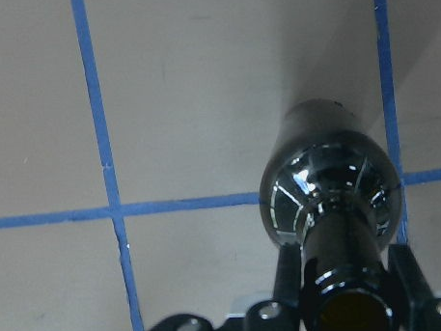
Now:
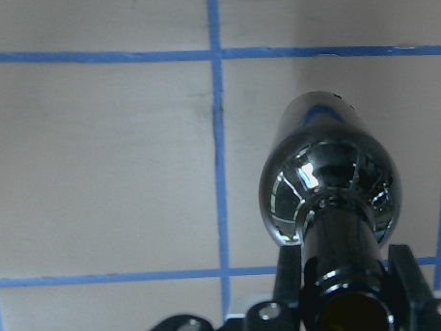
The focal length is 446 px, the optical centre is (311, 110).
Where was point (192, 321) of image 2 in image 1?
on the gripper
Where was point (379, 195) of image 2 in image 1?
moved
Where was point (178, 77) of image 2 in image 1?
hidden
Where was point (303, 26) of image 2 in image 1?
out of view
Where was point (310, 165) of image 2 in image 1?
moved
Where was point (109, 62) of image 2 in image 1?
hidden
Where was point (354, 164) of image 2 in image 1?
moved
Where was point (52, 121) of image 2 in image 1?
[223, 270]
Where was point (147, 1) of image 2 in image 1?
hidden
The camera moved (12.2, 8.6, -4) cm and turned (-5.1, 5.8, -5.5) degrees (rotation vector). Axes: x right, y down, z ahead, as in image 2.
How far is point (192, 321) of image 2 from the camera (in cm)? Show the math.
In image 1: it moves with the camera, so can't triangulate
Depth by eye ≈ 10.6 cm
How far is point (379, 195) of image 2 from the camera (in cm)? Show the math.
In image 1: it moved, so can't triangulate
Depth by eye ≈ 21.3 cm
